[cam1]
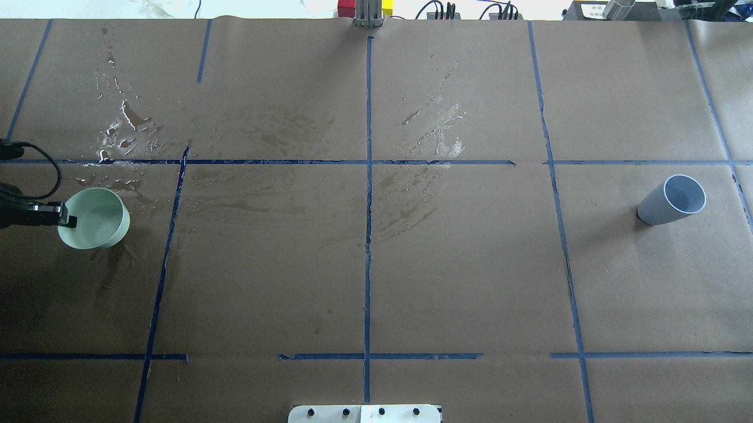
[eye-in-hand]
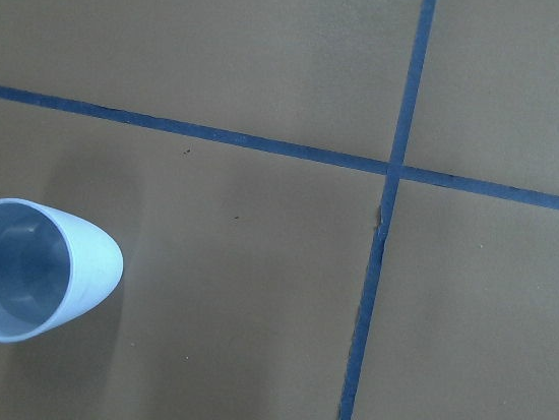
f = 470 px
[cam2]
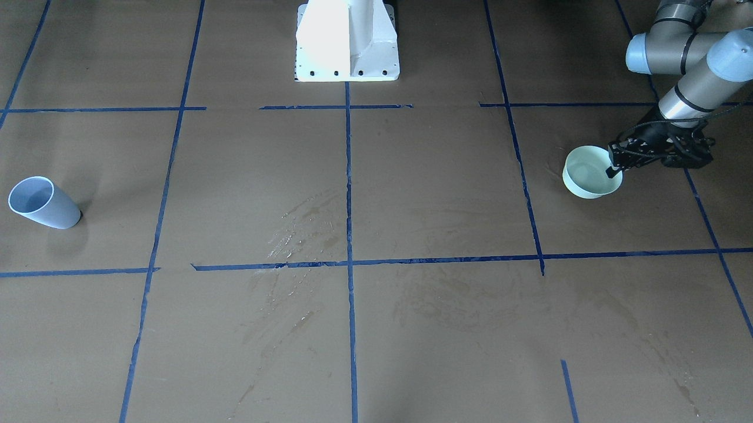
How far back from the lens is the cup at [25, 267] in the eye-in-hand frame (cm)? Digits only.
32.9

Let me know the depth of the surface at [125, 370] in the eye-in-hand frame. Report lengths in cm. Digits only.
35.2

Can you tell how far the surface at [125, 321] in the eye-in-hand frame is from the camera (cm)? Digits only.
35.6

